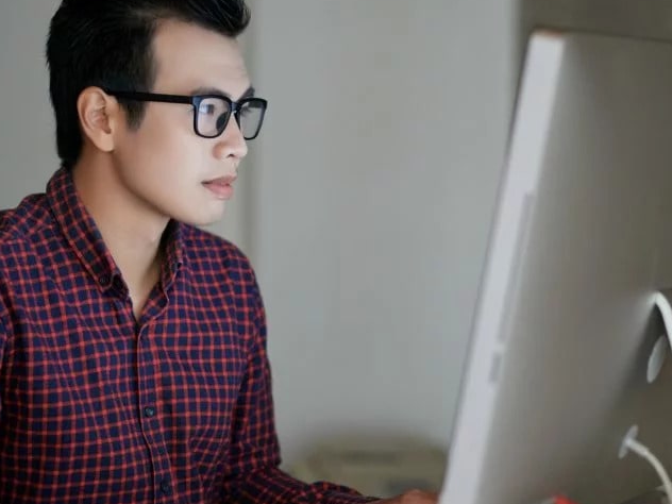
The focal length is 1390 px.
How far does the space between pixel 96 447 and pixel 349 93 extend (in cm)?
159

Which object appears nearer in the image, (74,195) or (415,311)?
(74,195)

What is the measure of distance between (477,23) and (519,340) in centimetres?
219

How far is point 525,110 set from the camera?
0.99 metres

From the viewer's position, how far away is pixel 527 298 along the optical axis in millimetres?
1016

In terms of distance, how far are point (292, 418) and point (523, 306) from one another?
218 centimetres

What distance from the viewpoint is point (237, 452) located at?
1898 mm

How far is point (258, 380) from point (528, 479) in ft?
2.85

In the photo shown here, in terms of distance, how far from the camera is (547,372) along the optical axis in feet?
3.55

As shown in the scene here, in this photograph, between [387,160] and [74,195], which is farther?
[387,160]

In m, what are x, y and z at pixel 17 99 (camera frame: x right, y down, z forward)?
(-0.69, -0.33, 3.05)

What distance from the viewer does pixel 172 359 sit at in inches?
70.3

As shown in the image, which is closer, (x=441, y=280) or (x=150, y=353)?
(x=150, y=353)

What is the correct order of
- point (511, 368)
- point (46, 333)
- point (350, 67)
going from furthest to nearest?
point (350, 67)
point (46, 333)
point (511, 368)

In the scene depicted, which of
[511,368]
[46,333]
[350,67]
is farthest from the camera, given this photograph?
[350,67]

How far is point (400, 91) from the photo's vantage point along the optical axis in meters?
3.13

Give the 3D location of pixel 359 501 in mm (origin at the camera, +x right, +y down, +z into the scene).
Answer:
(28, 297, 1643)

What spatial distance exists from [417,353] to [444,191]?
1.23 ft

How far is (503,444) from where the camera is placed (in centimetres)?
104

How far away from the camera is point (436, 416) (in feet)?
10.5

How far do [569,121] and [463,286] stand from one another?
85.9 inches

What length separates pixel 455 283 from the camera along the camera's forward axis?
3177 mm

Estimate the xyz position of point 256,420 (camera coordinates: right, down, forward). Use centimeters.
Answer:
(-11, 23, 192)
